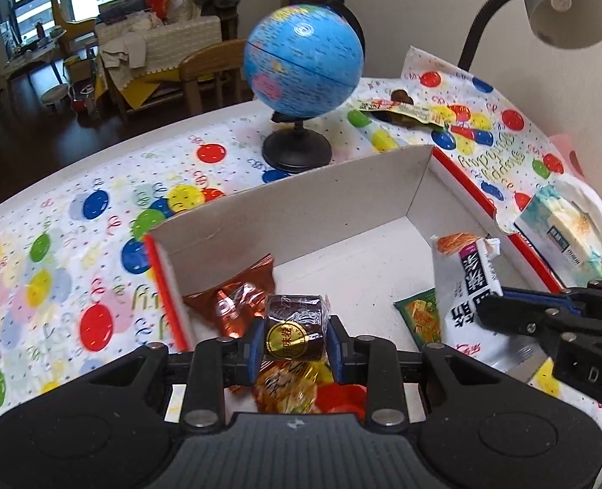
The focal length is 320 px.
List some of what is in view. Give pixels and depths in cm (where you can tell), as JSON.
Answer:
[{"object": "red-and-white box", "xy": [298, 211], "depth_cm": 27.6}, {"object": "green sachet", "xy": [420, 315], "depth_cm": 28.7}, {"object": "small brown wrapped cake", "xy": [295, 331], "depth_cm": 14.0}, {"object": "desk lamp", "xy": [567, 7]}, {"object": "blue globe", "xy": [303, 62], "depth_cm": 27.7}, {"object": "orange foil bag", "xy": [234, 292], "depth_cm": 24.4}]

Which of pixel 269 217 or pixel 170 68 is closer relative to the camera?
pixel 269 217

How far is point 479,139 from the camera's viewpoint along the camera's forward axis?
475 mm

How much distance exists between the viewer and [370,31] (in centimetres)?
86.1

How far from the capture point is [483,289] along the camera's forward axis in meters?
0.154

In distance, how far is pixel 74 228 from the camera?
0.334 m

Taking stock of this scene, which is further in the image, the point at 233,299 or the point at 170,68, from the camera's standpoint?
the point at 170,68

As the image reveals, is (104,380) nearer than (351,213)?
Yes

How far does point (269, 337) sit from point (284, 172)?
1.001ft

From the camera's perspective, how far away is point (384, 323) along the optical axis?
293mm

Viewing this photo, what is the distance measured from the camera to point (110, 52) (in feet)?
4.034

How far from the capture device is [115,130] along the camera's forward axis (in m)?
1.694

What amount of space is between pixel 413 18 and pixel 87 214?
92.6cm

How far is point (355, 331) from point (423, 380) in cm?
20.2

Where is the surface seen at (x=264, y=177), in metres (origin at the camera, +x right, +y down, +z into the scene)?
(-0.046, -0.085, 0.402)

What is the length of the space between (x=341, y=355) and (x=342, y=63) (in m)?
0.289

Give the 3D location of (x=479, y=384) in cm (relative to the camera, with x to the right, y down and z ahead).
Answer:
(5.1, 3.9, 7.4)

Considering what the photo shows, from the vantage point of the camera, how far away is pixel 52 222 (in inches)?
13.24
